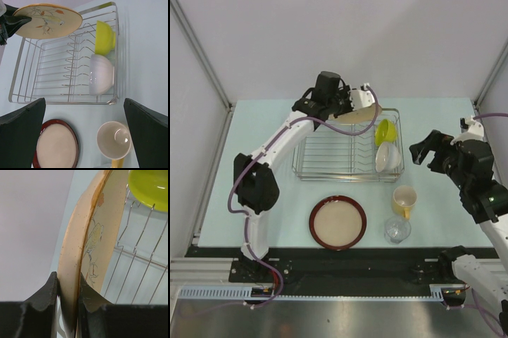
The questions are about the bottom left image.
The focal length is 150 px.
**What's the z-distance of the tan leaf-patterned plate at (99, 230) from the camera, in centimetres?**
20.7

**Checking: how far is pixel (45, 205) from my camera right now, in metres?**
0.413

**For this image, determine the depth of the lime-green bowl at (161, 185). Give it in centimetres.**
27.8

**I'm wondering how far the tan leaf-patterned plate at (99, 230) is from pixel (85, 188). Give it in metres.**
0.265

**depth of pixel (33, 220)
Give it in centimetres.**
39.9

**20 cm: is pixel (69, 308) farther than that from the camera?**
No

